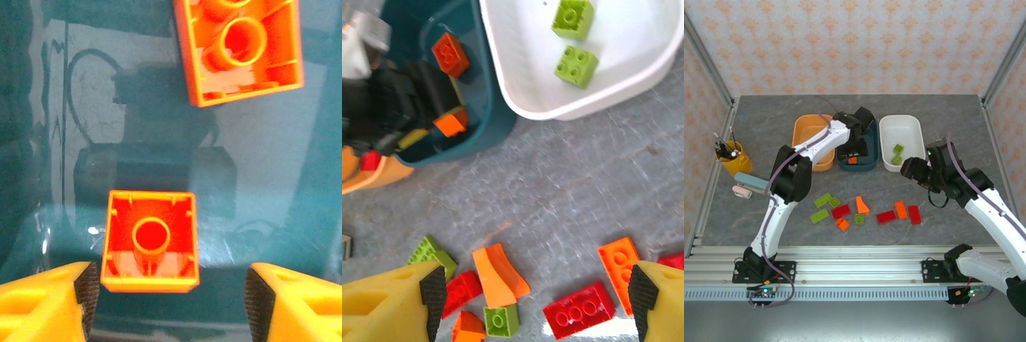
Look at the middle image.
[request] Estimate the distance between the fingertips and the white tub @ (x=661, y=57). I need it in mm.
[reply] 177 mm
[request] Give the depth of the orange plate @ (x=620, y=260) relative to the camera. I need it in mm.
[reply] 255 mm
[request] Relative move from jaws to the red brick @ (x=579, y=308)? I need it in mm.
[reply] right: 41 mm, down: 160 mm and forward: 109 mm
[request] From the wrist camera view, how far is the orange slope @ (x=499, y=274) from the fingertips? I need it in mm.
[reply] 222 mm
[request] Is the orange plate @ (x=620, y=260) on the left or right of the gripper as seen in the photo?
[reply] right
